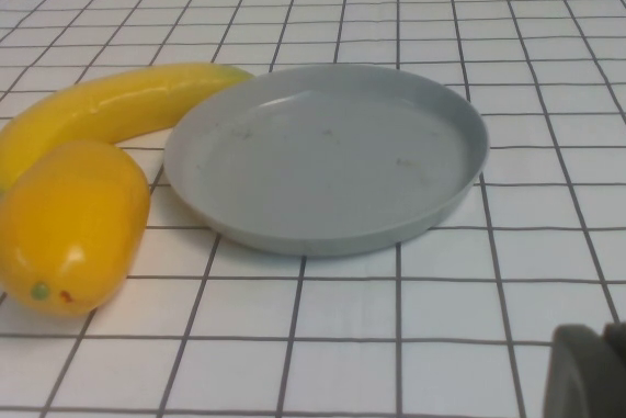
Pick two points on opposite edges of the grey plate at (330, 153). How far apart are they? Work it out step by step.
Real size ~ 18.8 cm
Edge pixels: (164, 161), (486, 161)
Apparent size = 486 - 164 = 322 px
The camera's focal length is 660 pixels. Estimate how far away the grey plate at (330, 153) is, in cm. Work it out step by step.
Depth = focal length * real size / apparent size = 660 * 18.8 / 322 = 38.5 cm
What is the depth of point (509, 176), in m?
0.397
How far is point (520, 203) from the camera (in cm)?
37.7
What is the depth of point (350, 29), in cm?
57.8
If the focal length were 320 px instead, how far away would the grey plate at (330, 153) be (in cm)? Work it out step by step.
Depth = focal length * real size / apparent size = 320 * 18.8 / 322 = 18.7 cm
